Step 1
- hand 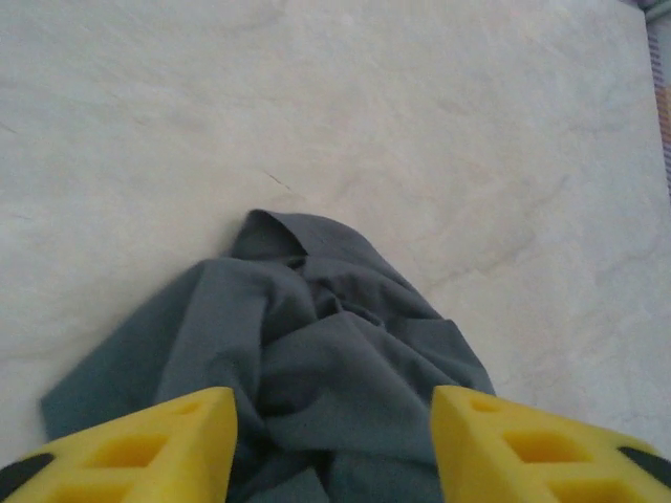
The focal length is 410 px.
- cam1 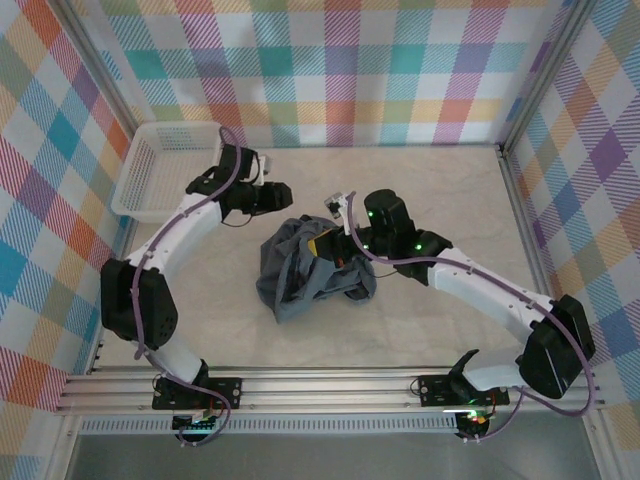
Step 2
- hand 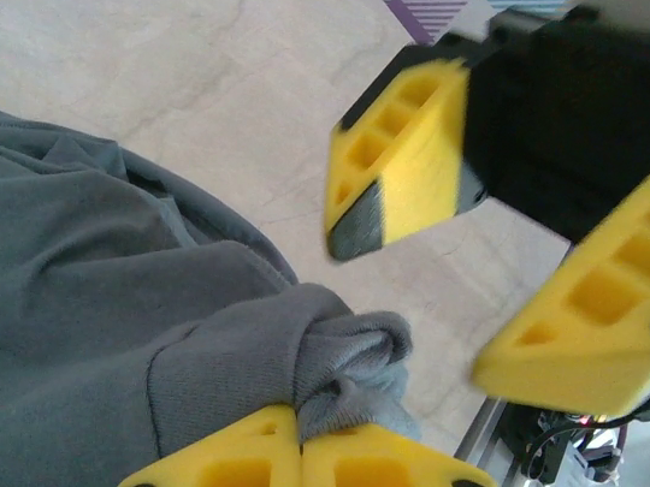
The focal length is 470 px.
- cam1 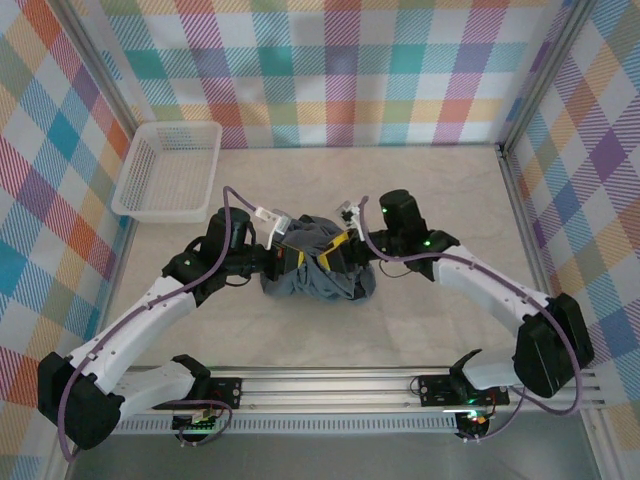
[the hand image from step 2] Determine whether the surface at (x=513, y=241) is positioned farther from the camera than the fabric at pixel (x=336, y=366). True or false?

true

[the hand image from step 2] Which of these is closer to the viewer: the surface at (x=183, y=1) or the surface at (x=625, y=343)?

surface at (x=625, y=343)

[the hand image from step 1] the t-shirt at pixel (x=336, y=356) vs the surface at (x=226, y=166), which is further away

surface at (x=226, y=166)

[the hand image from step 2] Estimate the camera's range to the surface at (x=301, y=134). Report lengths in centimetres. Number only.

44.9

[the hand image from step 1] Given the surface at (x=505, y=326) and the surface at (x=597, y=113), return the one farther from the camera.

surface at (x=597, y=113)

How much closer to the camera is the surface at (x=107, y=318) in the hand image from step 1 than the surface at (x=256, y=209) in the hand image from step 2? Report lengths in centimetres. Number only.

15.3

